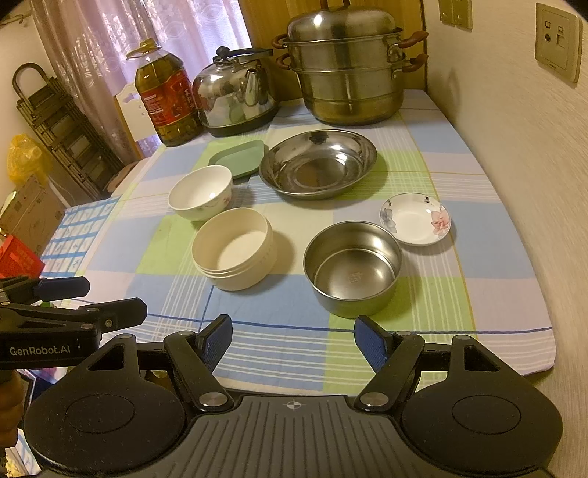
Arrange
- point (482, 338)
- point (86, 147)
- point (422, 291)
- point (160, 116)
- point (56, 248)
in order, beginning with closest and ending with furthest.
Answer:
point (482, 338), point (422, 291), point (160, 116), point (56, 248), point (86, 147)

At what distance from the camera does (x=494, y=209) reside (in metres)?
0.354

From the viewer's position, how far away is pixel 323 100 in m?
0.553

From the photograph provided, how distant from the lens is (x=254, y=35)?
0.615m

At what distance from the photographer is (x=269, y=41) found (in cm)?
62.8

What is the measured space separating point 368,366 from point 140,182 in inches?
28.08

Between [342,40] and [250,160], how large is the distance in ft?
1.105

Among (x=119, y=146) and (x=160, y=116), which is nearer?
(x=160, y=116)

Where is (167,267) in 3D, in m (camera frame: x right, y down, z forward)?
(-0.214, 0.025, 0.436)

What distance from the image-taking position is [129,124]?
142.9 cm

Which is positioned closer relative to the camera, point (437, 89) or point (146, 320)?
point (146, 320)

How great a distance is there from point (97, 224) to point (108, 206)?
0.430ft

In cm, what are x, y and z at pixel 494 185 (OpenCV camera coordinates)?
(37.2, -12.6, 39.3)

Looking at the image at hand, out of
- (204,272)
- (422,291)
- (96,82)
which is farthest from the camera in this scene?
(96,82)

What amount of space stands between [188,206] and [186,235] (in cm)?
5.7

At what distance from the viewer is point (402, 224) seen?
14.77 inches

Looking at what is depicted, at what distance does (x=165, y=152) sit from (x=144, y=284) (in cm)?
50.7

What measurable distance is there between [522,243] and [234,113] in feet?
2.305

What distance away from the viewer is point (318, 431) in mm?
47

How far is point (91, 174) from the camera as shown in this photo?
186.3cm

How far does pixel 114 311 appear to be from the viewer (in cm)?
14.0

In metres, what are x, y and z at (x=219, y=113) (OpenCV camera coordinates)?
(-0.194, -0.375, 0.653)

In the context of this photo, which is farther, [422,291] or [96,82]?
[96,82]
